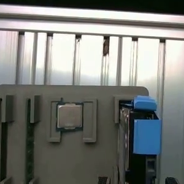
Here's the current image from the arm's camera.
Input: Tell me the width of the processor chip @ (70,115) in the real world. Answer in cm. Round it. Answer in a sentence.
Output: The physical width of the processor chip @ (70,115) comes out to 3 centimeters.
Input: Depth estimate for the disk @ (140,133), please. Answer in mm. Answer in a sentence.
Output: The disk @ (140,133) appears at a camera distance of 181 millimeters.
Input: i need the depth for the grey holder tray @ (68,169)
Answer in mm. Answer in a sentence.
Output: The z-distance from the camera to the grey holder tray @ (68,169) is 329 millimeters.
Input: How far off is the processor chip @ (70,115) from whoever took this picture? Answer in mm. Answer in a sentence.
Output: The processor chip @ (70,115) has a depth from the camera of 322 millimeters.
